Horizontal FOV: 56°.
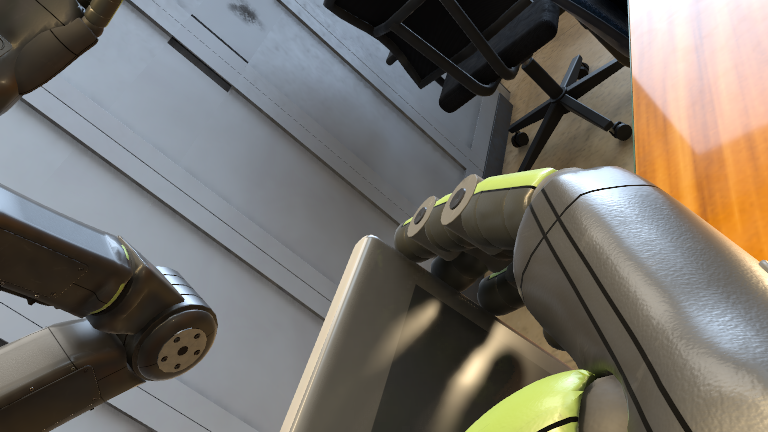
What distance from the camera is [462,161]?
8.450 feet

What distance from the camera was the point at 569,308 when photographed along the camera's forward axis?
112mm

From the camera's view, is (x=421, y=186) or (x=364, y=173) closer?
(x=364, y=173)

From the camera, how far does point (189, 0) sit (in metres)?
2.013

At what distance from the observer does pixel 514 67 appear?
2.174 m

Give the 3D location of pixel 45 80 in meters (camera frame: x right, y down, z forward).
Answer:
(-0.214, -0.086, 0.453)

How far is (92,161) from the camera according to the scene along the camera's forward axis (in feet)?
5.159

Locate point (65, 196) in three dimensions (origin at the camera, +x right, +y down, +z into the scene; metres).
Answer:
(-0.663, -0.041, 1.492)

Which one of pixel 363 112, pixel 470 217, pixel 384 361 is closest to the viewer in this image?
pixel 470 217

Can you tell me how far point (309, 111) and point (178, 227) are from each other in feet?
2.145

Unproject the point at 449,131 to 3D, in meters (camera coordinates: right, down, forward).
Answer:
(0.238, -0.307, 2.608)

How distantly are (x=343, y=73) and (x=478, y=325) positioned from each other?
219.0cm

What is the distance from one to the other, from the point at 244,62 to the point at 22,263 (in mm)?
1567

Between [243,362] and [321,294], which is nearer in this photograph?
[243,362]

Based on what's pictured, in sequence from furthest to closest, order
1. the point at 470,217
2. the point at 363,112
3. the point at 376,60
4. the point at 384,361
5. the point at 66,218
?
the point at 376,60, the point at 363,112, the point at 66,218, the point at 384,361, the point at 470,217

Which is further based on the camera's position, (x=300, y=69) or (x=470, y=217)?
(x=300, y=69)

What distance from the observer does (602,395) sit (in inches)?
3.77

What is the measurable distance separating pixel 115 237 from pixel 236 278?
1.070m

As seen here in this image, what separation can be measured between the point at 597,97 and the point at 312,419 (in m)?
2.517

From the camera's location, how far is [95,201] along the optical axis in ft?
5.032

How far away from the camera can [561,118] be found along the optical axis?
2634 millimetres

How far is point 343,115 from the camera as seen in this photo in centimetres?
224.9

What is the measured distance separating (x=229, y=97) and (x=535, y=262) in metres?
1.904
